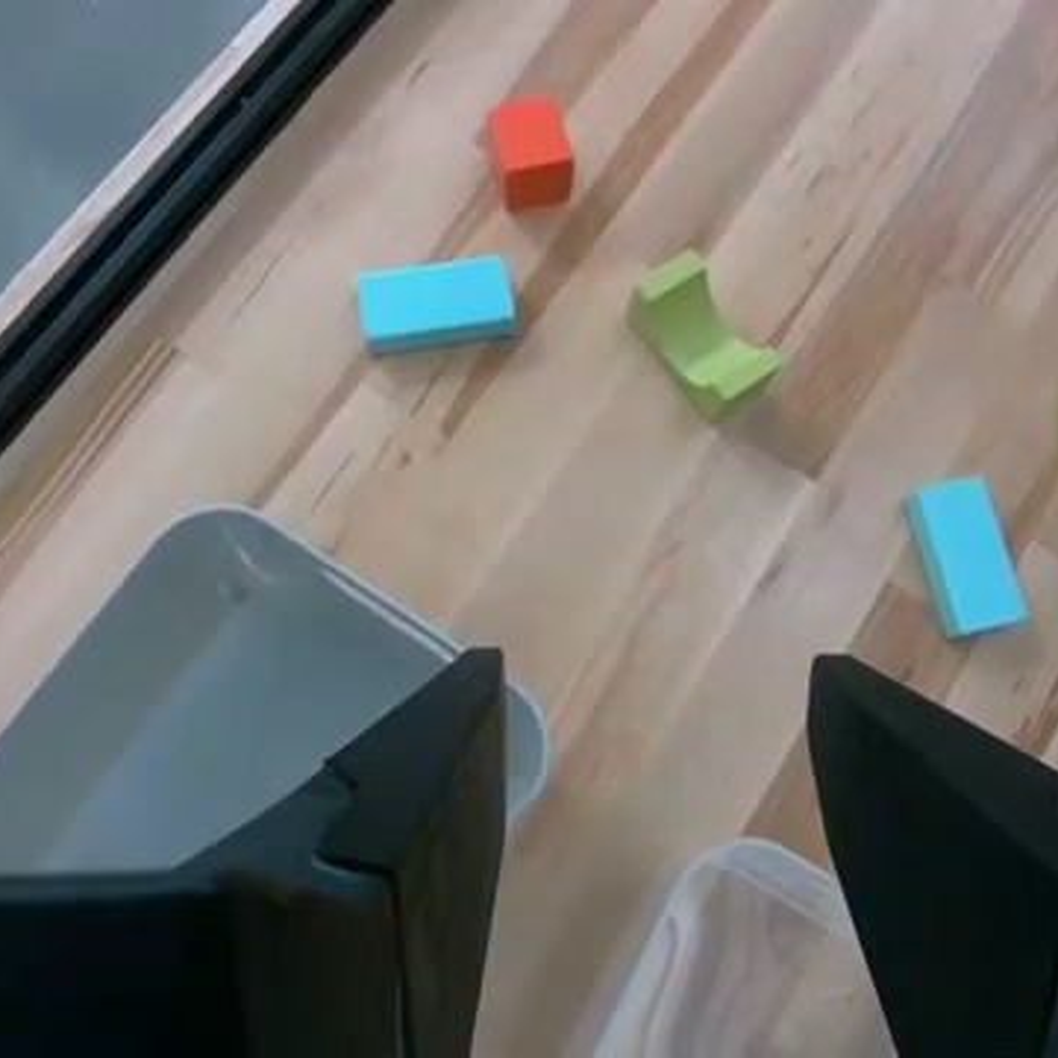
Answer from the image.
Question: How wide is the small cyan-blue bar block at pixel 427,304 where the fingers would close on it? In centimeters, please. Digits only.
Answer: 3.2

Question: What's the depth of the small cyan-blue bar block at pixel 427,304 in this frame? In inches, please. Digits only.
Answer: 15.0

